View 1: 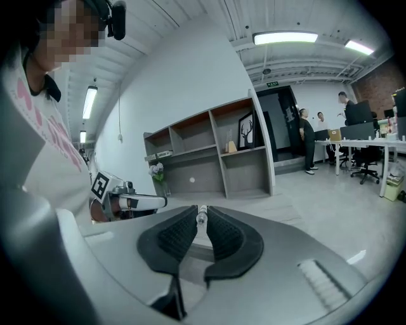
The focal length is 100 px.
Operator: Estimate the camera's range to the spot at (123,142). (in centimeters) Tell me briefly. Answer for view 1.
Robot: Estimated at 134.1 centimeters.
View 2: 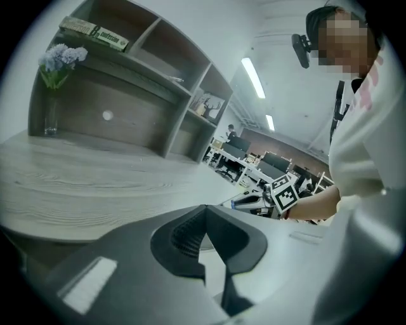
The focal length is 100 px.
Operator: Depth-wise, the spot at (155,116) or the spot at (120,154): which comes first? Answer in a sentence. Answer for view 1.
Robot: I'd say the spot at (155,116).
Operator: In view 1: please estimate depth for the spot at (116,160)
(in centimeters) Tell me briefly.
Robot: Roughly 157.9 centimeters.
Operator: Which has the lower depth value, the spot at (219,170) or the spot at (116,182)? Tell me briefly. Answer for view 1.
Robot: Looks like the spot at (116,182).
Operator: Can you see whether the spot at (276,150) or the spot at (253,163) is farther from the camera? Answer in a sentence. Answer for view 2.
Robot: It would be the spot at (276,150).
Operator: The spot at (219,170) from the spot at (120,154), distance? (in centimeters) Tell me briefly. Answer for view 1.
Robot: Roughly 183.6 centimeters.
